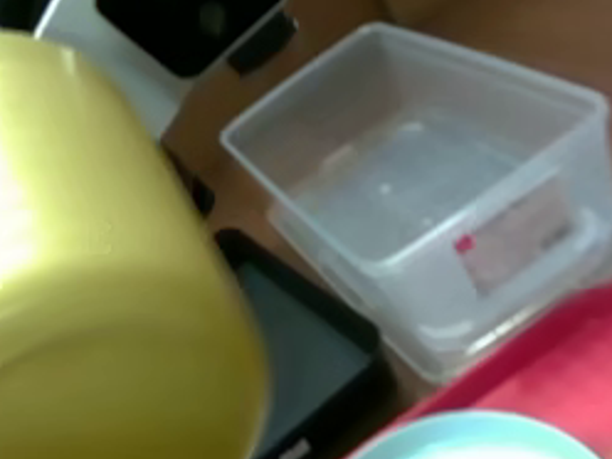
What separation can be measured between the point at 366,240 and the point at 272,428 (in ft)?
0.64

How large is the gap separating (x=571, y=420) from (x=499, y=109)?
0.26 meters

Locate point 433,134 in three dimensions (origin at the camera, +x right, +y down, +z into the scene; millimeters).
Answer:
(114, -88, 788)

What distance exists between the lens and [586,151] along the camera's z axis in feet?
1.76

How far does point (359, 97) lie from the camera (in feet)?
2.68

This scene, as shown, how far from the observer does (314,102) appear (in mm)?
802

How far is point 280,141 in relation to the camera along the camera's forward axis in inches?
31.67

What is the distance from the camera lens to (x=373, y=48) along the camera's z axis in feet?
2.63

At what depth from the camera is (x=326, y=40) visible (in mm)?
966

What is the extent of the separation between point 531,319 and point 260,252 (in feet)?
0.84

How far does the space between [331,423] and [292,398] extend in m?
0.07

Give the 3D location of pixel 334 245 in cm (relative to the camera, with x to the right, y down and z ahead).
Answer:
(1.7, 1.1, 56.2)

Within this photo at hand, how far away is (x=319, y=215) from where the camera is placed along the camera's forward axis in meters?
0.77

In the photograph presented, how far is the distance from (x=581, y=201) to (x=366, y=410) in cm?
19.5

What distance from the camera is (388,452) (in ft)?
1.70

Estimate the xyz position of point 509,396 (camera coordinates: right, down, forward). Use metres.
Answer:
(0.123, 0.105, 0.529)

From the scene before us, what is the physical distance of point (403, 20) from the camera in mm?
997
